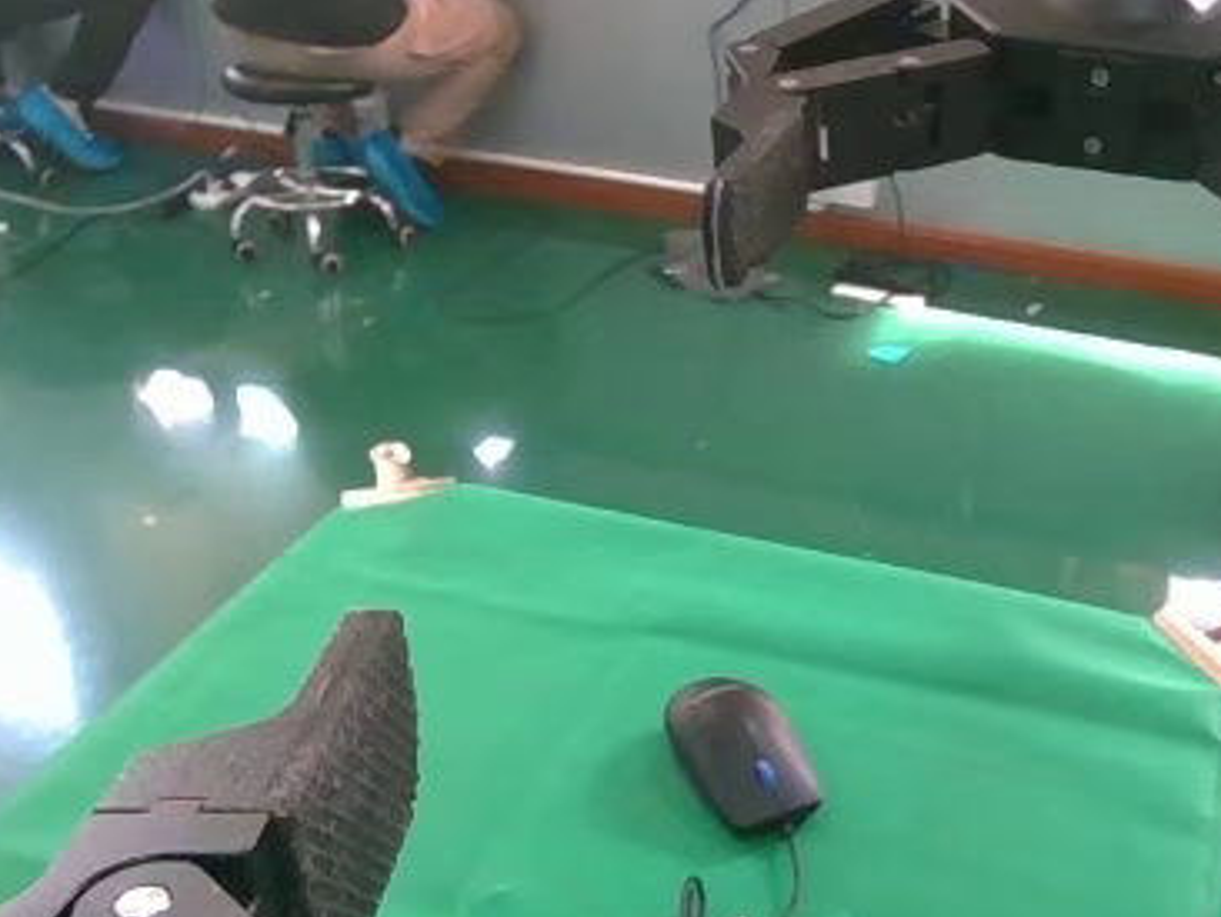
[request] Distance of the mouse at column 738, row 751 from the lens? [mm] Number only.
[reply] 730
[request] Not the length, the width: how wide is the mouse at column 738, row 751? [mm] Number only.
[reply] 62
